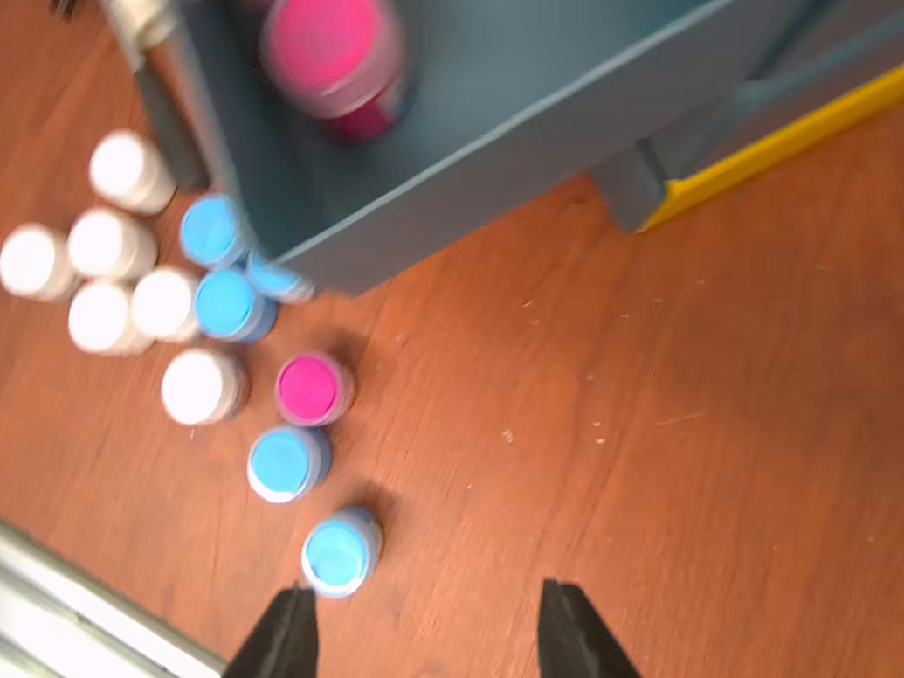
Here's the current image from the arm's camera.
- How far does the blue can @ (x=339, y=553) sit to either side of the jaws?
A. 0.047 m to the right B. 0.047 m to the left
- B. 0.047 m to the left
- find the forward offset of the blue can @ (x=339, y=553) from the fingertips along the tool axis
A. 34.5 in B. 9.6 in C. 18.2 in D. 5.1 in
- D. 5.1 in
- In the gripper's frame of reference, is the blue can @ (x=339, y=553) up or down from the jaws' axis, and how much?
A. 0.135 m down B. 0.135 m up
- A. 0.135 m down
